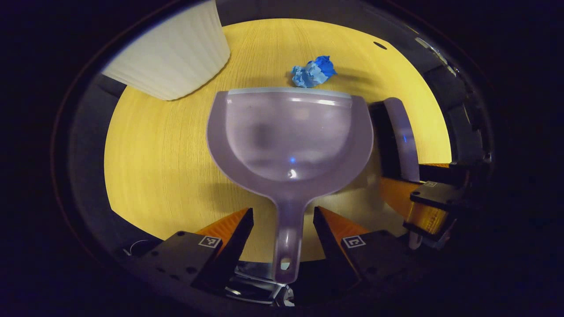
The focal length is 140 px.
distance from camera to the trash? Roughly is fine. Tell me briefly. It's roughly 16 centimeters from the lens.
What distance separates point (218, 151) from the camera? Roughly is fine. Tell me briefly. Roughly 16 centimeters.
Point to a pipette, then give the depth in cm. I can't see the pipette here.
